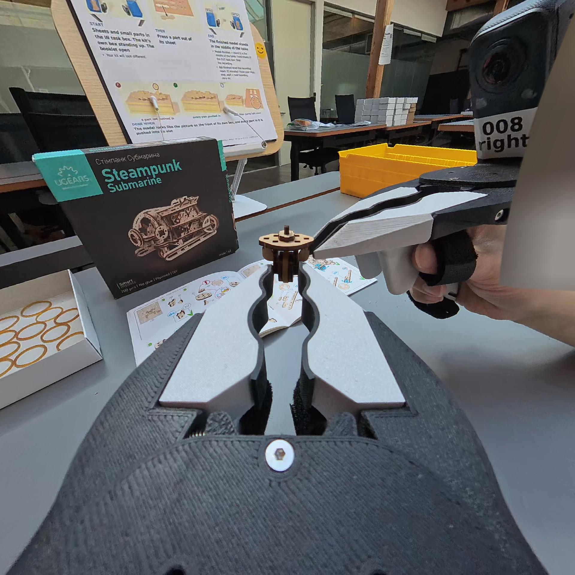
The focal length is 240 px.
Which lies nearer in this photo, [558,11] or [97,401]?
[558,11]

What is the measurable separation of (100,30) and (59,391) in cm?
48.1

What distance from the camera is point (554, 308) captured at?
17.3 centimetres

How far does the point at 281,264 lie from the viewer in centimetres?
14.1

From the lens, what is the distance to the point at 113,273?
12.19 inches

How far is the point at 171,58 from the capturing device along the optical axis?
396 millimetres

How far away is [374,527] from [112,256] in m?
0.356

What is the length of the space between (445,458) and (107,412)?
82mm

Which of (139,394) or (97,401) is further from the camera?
(97,401)

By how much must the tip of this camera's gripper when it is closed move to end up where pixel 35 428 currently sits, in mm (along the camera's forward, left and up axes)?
(42, 203, -128)

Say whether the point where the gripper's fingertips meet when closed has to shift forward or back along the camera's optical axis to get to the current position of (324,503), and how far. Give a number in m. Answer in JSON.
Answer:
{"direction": "back", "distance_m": 0.109}

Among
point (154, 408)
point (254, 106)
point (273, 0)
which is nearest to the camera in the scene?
point (154, 408)

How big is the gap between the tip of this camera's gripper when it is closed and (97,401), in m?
0.211

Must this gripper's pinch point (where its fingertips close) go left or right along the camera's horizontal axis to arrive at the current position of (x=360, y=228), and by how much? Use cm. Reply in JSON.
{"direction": "right", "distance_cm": 4.1}

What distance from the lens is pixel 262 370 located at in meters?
0.076

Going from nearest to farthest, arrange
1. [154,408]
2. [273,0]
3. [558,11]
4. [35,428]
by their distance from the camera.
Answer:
1. [154,408]
2. [558,11]
3. [35,428]
4. [273,0]

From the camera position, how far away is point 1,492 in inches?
6.40

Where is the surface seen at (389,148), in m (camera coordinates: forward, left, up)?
(0.715, -0.302, 0.410)

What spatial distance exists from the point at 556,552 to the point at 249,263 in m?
0.383

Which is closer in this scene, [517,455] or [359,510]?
[359,510]

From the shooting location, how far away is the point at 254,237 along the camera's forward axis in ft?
1.538

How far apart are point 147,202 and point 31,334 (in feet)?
0.662

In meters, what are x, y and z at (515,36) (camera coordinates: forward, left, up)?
(0.131, -0.124, 0.137)

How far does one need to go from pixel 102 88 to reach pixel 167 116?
0.088 m

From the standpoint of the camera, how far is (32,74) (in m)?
2.626

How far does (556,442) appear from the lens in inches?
6.95

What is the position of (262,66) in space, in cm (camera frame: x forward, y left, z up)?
(48.9, 5.0, 44.8)
